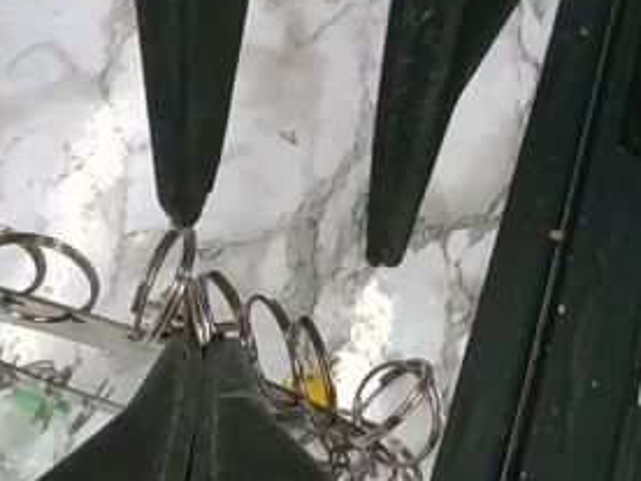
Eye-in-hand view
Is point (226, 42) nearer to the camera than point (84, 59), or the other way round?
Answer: point (226, 42)
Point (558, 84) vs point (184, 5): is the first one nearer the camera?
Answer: no
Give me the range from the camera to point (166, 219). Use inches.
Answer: about 15.7in
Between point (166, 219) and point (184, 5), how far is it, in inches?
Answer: about 11.3in
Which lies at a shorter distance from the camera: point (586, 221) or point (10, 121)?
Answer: point (10, 121)
